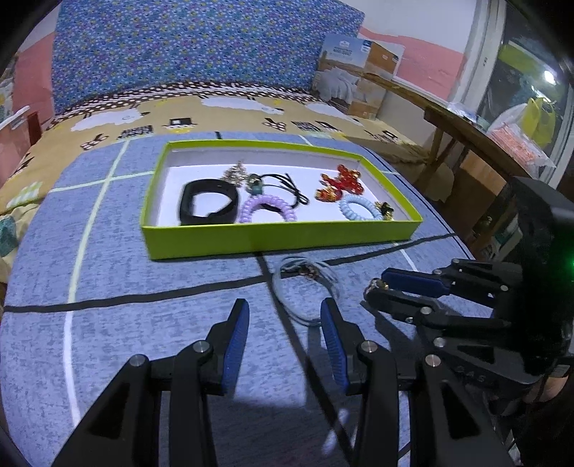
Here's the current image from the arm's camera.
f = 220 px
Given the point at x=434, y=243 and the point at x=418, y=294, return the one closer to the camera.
The point at x=418, y=294.
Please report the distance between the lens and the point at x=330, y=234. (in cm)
18.2 cm.
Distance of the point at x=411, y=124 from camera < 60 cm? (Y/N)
N.
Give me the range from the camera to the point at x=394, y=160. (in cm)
66.7 cm.
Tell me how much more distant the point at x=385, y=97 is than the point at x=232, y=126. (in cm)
55.7 cm.
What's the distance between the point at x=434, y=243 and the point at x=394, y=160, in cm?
54.4 cm.
